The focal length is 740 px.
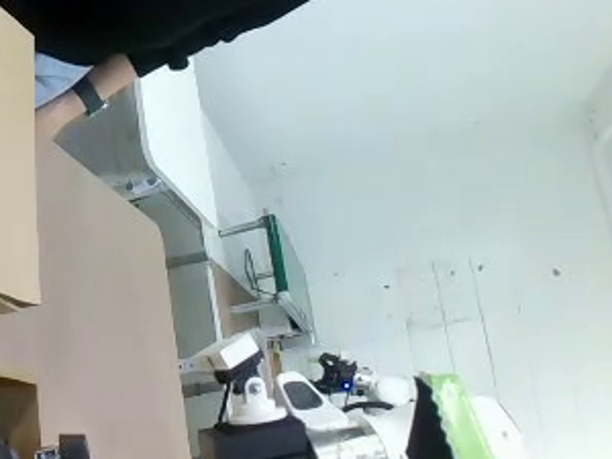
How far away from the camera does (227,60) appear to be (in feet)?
10.042

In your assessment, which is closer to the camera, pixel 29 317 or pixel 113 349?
pixel 29 317

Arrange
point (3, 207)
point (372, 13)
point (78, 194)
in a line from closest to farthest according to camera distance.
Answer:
point (3, 207)
point (78, 194)
point (372, 13)

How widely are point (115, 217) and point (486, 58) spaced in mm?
2633

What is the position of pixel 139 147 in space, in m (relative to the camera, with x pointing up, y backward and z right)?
(0.170, -1.506, -0.344)

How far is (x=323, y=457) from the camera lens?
45.8cm

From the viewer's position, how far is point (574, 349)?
343.4 cm

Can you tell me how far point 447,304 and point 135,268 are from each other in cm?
263.8

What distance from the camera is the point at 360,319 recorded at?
11.670 ft

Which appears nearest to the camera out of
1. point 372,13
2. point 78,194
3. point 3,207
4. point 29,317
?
point 3,207

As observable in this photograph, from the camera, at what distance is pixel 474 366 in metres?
3.439

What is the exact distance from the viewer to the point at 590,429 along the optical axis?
3.297 m

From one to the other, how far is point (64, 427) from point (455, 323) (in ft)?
9.676

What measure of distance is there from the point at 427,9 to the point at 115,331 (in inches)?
94.74

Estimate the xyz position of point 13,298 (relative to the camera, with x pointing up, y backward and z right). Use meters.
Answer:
(-0.051, -0.494, -0.206)

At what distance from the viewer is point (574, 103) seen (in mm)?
3758

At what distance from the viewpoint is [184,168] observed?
1699mm

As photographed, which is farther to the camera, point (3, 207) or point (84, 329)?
point (84, 329)

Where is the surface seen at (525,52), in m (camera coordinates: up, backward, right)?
(0.817, -3.322, 1.047)

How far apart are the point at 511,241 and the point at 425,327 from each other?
61.7 centimetres

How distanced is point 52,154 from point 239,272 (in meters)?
1.543

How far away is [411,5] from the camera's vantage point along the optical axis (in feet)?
9.619

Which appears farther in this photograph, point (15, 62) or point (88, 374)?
point (88, 374)
